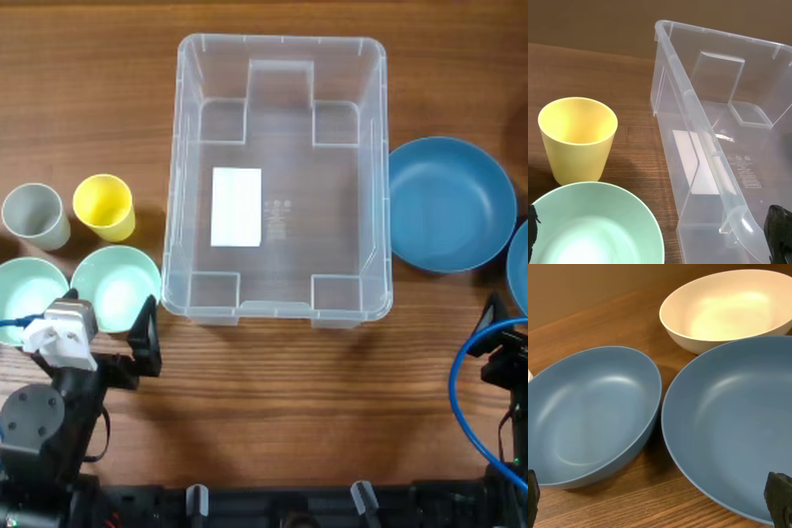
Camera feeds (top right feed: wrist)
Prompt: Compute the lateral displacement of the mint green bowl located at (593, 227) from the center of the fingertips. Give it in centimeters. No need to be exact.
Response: Should be 6 cm to the left.

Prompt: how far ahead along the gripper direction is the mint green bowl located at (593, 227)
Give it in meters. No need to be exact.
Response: That'd be 0.10 m.

